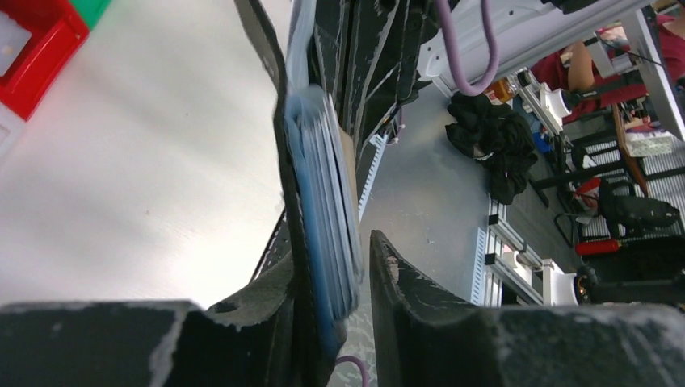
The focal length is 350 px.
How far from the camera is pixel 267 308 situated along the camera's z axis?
71 millimetres

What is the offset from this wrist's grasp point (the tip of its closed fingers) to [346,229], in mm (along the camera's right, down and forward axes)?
(2, -9, -48)

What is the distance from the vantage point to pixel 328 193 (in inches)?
3.80

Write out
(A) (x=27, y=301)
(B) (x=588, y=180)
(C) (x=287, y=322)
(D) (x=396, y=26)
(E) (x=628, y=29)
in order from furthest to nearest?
(B) (x=588, y=180) → (E) (x=628, y=29) → (A) (x=27, y=301) → (D) (x=396, y=26) → (C) (x=287, y=322)

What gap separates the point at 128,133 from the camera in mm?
387

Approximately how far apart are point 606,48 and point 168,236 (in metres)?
1.071

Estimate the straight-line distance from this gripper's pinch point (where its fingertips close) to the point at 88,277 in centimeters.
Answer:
31.2

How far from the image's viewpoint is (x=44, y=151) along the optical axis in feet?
1.094

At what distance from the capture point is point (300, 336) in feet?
0.297

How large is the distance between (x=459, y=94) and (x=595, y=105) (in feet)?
2.797

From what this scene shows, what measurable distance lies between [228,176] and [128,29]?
0.210 m

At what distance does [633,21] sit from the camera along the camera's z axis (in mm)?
819

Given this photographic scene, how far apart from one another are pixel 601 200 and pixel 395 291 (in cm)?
454.0

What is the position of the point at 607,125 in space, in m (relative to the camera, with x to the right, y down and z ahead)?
(3.139, -0.838, 4.177)

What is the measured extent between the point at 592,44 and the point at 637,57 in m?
0.116

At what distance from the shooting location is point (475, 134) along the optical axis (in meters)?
0.847

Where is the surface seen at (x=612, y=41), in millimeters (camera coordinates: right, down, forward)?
(677, -392, 885)

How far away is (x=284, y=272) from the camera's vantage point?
0.098 meters

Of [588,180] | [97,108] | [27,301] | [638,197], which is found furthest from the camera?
[588,180]

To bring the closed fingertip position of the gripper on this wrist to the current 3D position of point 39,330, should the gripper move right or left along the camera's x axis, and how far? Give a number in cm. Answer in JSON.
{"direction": "left", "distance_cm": 2.7}

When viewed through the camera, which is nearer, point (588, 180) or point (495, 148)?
point (495, 148)

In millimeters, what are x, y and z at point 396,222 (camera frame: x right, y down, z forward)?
(89, 53, 648)

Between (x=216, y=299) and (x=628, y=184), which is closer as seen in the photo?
(x=216, y=299)

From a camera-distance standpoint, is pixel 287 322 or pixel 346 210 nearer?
pixel 287 322

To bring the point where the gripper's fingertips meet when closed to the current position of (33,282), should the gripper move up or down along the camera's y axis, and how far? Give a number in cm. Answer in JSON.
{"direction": "down", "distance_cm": 5.9}

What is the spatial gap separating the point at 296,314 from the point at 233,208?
1.264 ft

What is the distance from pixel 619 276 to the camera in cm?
378.7
